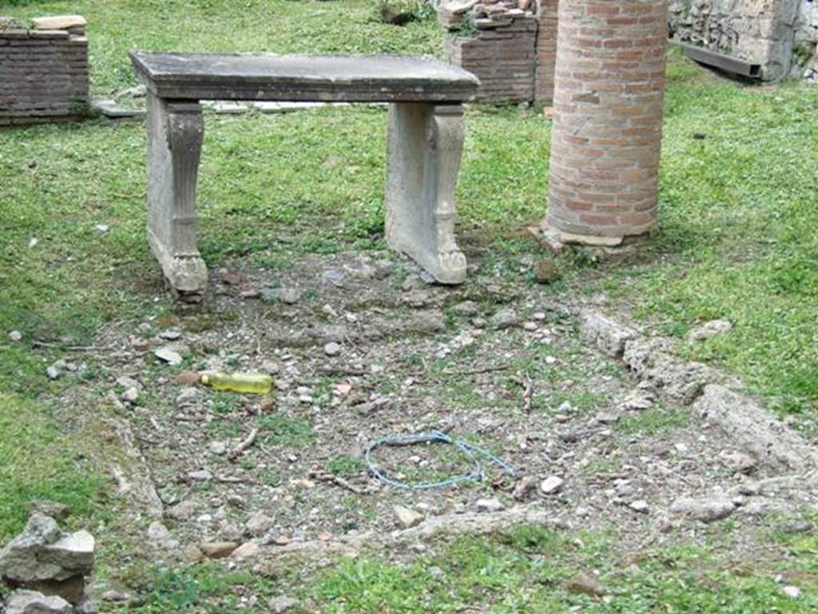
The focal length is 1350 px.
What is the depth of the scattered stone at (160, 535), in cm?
443.0
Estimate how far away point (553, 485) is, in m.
5.125
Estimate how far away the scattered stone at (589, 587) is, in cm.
406.2
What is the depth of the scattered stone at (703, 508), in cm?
466.0
